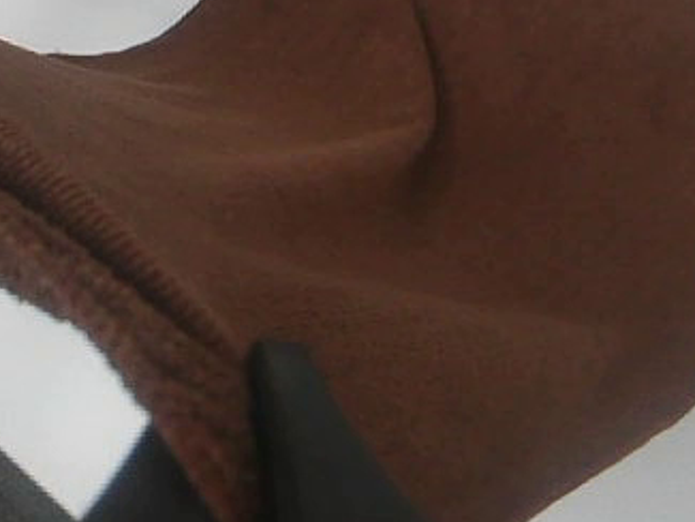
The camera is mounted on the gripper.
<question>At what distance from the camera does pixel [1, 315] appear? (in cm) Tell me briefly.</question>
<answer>Pixel [1, 315] is at a depth of 55.0 centimetres.</answer>
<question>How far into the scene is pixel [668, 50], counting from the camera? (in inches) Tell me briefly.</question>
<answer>Pixel [668, 50] appears at a camera distance of 19.1 inches.</answer>
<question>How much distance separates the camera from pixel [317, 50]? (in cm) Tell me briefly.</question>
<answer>The estimated depth of pixel [317, 50] from the camera is 51.0 centimetres.</answer>
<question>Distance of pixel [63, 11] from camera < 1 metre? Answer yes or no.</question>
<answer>yes</answer>
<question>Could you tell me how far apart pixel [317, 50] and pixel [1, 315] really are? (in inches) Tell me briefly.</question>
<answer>The Euclidean distance from pixel [317, 50] to pixel [1, 315] measures 8.5 inches.</answer>
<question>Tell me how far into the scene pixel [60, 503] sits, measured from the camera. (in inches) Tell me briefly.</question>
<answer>The distance from the camera to pixel [60, 503] is 20.4 inches.</answer>
